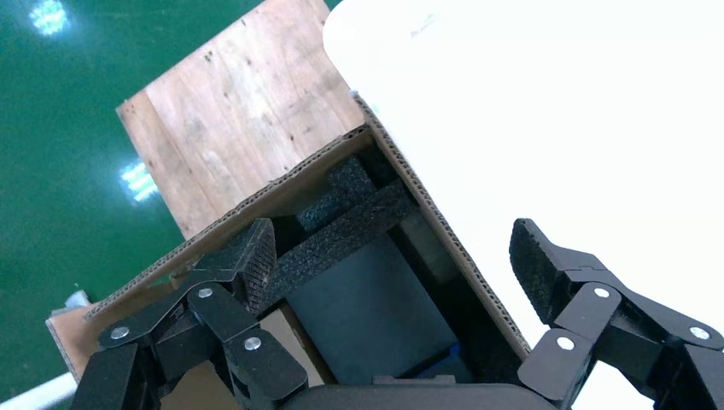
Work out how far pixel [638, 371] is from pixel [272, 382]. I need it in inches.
3.8
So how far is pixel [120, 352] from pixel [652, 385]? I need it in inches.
5.3
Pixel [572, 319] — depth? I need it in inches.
3.7
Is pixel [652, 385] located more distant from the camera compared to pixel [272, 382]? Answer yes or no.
yes
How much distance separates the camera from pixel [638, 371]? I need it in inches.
3.9
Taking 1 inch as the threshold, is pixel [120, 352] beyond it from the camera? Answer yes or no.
yes
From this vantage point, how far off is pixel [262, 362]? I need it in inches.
3.2
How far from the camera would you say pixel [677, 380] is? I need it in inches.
3.5
